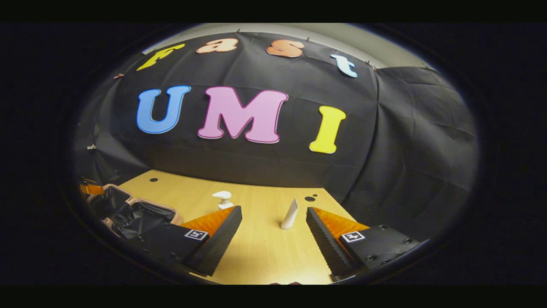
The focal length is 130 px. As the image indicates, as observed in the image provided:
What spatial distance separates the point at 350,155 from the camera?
724 mm

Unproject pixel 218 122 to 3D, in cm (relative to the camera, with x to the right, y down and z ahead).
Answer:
(-26.3, -22.1, 54.1)

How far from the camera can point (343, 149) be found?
69.6 centimetres

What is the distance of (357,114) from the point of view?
601 millimetres

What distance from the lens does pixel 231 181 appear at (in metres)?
0.70

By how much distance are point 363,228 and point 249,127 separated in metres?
0.60

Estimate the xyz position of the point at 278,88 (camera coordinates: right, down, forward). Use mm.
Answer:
(24, -407, 512)

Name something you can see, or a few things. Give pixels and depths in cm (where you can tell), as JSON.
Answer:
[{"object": "pump bottle", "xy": [223, 199]}, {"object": "squeeze tube", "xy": [290, 214], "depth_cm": 38.4}, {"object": "open suitcase", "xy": [128, 209]}]

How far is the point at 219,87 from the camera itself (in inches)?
18.28

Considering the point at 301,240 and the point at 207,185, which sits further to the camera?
the point at 207,185

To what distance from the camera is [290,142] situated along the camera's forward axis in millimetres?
639

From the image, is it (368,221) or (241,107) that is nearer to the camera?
(241,107)

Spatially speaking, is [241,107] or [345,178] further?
[345,178]

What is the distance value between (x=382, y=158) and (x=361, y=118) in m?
0.38

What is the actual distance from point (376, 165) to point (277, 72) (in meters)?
0.94

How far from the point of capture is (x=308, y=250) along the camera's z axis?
12.29 inches

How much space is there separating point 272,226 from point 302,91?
2.273 ft

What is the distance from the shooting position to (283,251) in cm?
30.5
